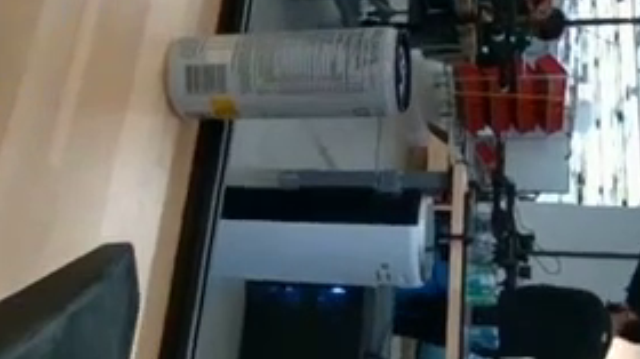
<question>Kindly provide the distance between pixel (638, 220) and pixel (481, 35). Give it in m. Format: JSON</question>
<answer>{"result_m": 1.73}</answer>
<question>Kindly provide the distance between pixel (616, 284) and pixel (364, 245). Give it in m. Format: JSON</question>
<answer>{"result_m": 3.38}</answer>
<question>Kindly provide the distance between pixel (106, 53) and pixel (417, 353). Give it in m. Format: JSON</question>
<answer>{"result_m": 3.21}</answer>
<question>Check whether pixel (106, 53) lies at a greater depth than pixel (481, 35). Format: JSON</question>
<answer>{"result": false}</answer>
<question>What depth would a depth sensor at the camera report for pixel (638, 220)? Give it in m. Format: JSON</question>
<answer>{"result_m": 4.44}</answer>
